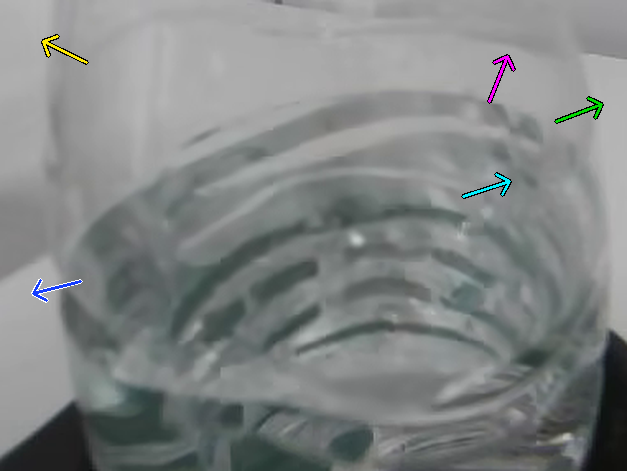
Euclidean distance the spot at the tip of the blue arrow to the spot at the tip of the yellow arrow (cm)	27.1
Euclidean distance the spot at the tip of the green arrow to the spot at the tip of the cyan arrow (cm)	6.8
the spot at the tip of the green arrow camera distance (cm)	33.1
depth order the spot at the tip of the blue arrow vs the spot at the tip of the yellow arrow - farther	spot at the tip of the yellow arrow
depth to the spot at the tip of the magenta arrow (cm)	38.4
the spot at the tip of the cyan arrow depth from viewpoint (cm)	29.8
